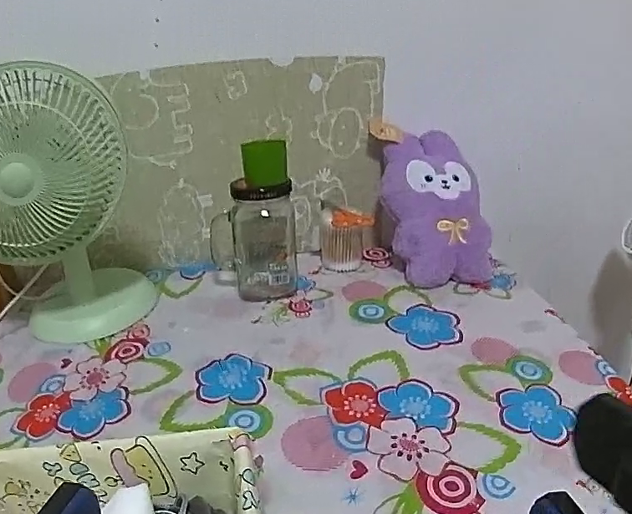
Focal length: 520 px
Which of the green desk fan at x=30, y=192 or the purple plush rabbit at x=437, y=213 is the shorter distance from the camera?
It looks like the green desk fan is nearer.
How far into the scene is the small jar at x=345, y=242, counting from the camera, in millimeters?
It's about 678mm away.
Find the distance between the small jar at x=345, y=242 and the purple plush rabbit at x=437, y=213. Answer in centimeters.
12.7cm
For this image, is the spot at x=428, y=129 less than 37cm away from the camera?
no
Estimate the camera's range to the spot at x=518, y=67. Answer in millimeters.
Looks like 702mm.
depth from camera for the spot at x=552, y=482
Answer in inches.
13.3in.
